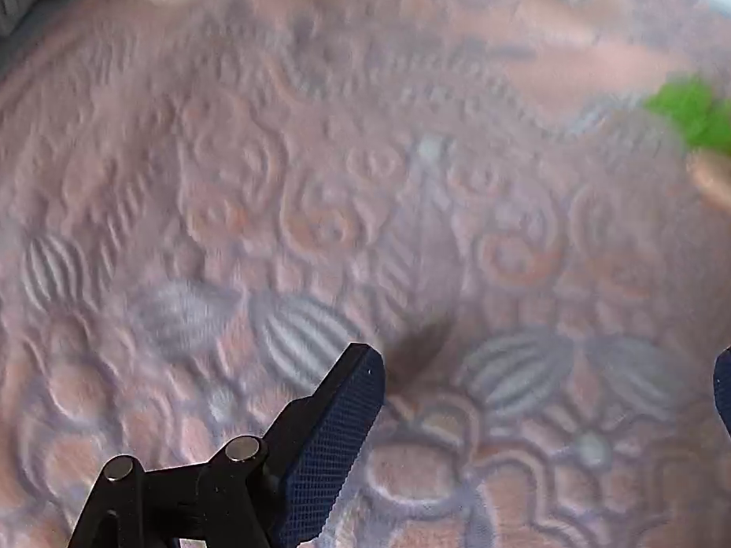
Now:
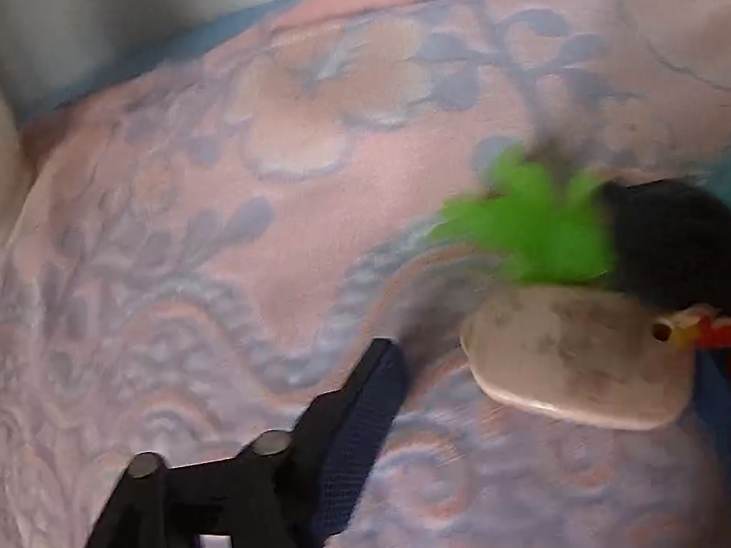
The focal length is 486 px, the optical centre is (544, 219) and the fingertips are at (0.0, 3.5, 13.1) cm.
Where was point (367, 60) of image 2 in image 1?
[601, 2]
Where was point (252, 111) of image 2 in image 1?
out of view
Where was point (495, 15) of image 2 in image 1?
[673, 14]
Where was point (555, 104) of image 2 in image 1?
[707, 73]
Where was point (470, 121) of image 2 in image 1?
[664, 60]
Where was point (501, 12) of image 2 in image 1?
[676, 14]
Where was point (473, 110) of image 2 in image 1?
[666, 55]
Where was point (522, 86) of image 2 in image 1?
[690, 57]
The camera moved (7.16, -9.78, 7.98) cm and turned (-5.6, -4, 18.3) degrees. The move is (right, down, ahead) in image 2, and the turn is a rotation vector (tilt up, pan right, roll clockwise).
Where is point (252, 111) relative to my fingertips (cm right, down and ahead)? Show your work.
Same point in image 1: out of view, so can't triangulate
Estimated depth ≈ 15.9 cm
Right of the camera ≈ -11.2 cm
Down from the camera ≈ -4.2 cm
From the fingertips = (right, down, depth) - fingertips = (-11.2, -4.2, 15.9) - (0.0, 3.5, 13.1) = (-11.2, -7.7, 2.8) cm
Is that point where the fingertips would close? no
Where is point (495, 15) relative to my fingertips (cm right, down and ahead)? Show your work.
Same point in image 1: (673, 14)
Lens distortion: too large to triangulate
Estimated depth ≈ 18.4 cm
Right of the camera ≈ -2.0 cm
Down from the camera ≈ -8.3 cm
From the fingertips = (right, down, depth) - fingertips = (-2.0, -8.3, 18.4) - (0.0, 3.5, 13.1) = (-2.0, -11.8, 5.3) cm
Is that point where the fingertips would close? no
